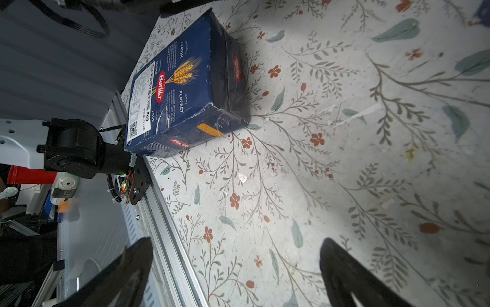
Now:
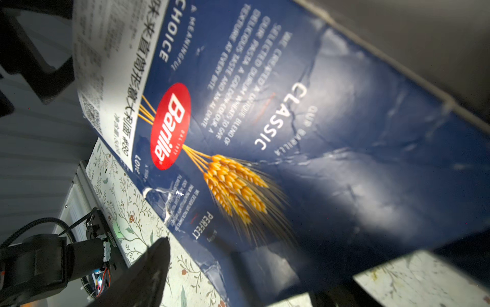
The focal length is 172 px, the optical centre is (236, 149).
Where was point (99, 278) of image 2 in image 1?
[124, 182]
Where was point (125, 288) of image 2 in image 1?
on the gripper
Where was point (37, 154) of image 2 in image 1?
[82, 73]
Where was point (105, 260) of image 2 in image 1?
[130, 165]
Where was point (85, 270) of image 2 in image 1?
[113, 167]
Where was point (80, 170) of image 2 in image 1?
[116, 98]
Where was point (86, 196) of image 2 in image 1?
[119, 118]
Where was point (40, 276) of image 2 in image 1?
[79, 151]
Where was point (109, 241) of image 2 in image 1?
[135, 151]
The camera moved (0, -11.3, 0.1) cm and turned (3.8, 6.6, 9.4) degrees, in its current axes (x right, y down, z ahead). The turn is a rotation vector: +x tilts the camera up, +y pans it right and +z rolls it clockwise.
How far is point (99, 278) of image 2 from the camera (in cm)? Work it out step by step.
Match in image 1: (124, 182)
Lens distortion: small, but non-square pixels can throw off triangulation
Depth ≈ 36.0 cm
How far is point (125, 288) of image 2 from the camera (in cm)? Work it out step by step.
Match in image 1: it moves with the camera, so can't triangulate
Depth ≈ 6.1 cm
